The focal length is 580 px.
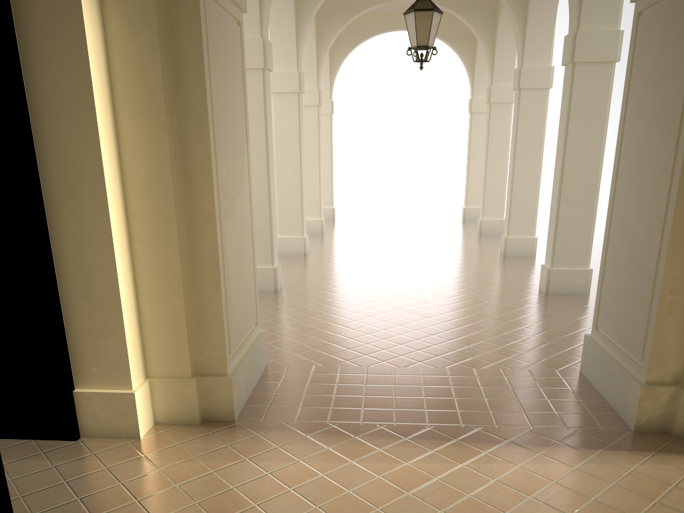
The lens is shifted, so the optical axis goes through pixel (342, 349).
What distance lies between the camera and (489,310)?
891 cm

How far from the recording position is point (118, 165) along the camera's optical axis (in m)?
4.57

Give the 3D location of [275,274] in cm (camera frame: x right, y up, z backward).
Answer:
(-116, 132, -1022)

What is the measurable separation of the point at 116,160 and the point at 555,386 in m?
4.61

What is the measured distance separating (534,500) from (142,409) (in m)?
3.23

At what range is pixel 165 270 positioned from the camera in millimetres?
4860

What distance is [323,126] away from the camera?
2019 centimetres

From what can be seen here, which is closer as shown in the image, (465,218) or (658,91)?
(658,91)

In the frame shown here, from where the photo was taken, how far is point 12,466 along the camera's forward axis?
4.57 metres

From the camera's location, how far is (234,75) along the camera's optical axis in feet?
17.3

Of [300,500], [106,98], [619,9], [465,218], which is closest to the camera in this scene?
[300,500]

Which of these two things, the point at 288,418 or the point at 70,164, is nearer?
the point at 70,164

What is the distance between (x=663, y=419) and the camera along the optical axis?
500 centimetres

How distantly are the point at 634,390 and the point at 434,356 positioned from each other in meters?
2.39

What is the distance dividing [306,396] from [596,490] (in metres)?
2.78

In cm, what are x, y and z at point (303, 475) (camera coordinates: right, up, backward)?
(-29, -95, -440)

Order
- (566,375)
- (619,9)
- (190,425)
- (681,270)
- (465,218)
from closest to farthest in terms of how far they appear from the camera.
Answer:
(681,270), (190,425), (566,375), (619,9), (465,218)

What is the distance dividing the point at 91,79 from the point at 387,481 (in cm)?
358

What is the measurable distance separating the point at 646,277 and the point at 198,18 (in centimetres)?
414

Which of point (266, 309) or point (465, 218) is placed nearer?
point (266, 309)

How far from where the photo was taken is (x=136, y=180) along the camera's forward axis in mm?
4640

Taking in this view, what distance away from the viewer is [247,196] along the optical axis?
19.2 ft

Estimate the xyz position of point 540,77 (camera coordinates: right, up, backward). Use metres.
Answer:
(4.19, 5.73, -12.33)
